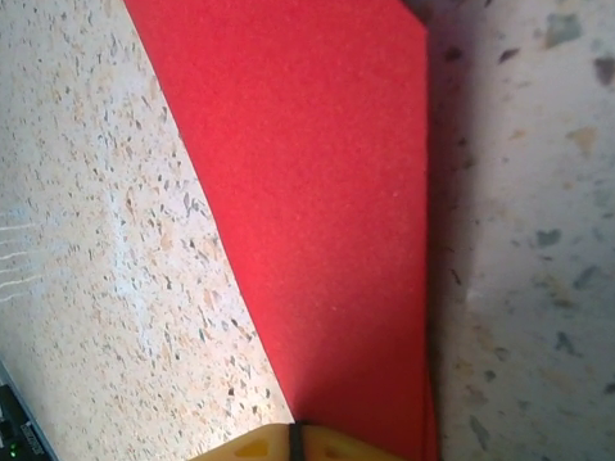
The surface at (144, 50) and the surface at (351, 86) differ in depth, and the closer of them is the surface at (351, 86).
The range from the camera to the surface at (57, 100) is 6.4 inches.
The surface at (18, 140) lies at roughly 8.4 inches from the camera.
